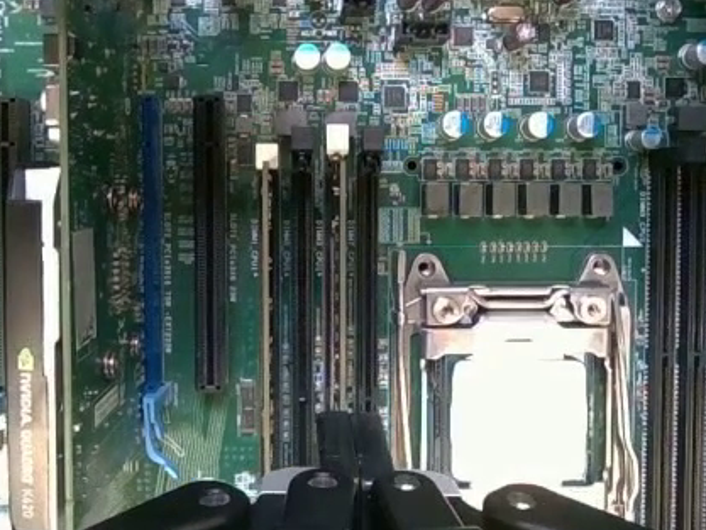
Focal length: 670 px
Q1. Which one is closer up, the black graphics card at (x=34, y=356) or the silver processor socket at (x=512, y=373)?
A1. the black graphics card

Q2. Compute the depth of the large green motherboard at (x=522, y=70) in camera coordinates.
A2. approx. 21.2 cm

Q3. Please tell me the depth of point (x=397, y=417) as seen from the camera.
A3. approx. 21.5 cm

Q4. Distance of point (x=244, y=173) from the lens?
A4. approx. 20.6 cm

